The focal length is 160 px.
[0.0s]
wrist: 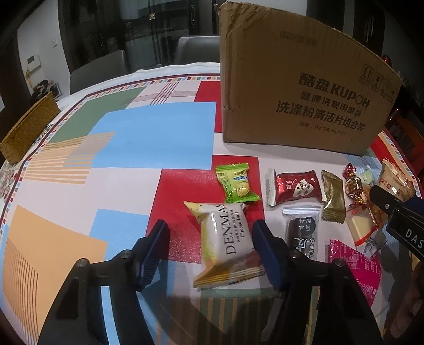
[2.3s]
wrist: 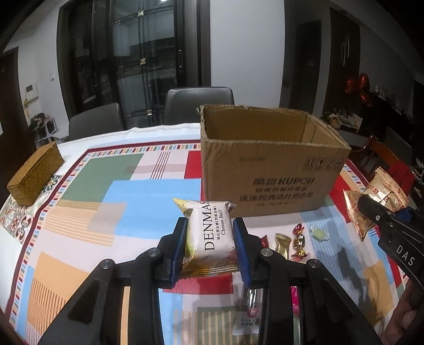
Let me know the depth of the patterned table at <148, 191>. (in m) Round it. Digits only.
0.33

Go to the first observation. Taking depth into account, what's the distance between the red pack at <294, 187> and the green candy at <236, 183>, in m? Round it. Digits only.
0.05

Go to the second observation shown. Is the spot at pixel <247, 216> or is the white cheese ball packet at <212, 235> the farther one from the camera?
spot at pixel <247, 216>

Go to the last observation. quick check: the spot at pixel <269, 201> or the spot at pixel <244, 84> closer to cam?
spot at pixel <269, 201>

